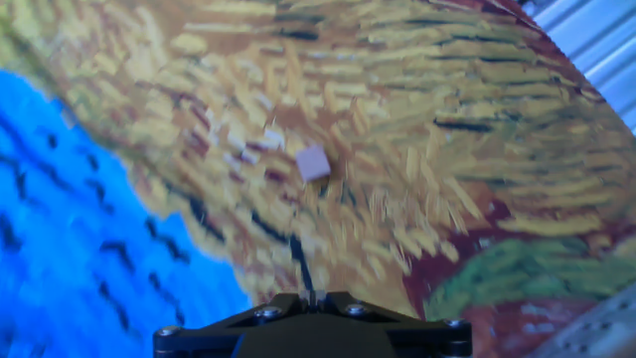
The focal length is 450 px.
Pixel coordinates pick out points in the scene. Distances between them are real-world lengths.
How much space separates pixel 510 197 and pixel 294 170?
0.762 feet

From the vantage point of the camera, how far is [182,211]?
49.1 cm

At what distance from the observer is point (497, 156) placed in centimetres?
47.7

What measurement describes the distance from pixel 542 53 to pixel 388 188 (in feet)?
0.695

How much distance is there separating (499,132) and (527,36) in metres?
0.103

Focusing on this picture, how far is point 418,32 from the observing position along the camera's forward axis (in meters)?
0.471

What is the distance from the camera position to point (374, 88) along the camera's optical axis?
476mm

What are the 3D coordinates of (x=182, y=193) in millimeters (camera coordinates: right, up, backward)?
(-151, -20, -489)

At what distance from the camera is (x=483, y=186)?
480mm

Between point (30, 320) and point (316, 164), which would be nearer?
point (316, 164)

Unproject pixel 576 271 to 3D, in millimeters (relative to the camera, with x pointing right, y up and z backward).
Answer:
(275, -104, -485)

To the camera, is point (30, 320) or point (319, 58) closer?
point (319, 58)

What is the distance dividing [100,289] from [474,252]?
413mm

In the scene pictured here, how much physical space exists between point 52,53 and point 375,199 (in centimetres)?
37.8

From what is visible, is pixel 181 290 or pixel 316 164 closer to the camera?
pixel 316 164

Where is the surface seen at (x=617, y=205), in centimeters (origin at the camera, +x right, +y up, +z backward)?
(31.5, -3.2, -47.9)

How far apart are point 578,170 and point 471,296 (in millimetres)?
175

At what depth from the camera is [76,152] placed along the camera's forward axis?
0.488 metres

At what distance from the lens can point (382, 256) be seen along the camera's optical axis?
0.489 metres

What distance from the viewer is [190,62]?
479 mm

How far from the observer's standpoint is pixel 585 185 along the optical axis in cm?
47.8
